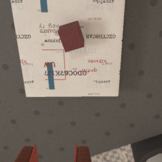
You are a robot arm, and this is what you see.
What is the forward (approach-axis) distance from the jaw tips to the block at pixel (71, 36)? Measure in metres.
0.146 metres

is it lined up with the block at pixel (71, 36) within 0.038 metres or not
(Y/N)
Y

